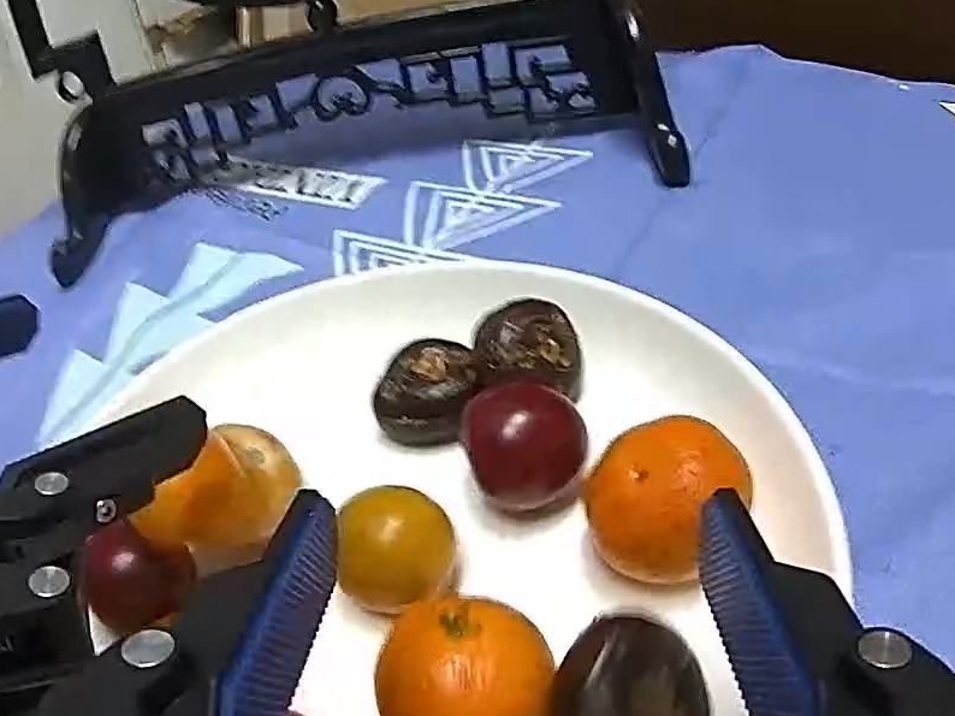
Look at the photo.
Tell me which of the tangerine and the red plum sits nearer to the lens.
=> Looking at the tangerine and the red plum, the camera sits closer to the tangerine.
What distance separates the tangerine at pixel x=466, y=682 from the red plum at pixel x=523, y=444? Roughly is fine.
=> Going straight from the tangerine to the red plum covers 75 millimetres.
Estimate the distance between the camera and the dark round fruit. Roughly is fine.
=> Along the camera's viewing axis, the dark round fruit is 142 millimetres out.
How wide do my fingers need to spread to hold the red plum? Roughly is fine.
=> A grasp on the red plum requires a jaw opening of about 34 millimetres.
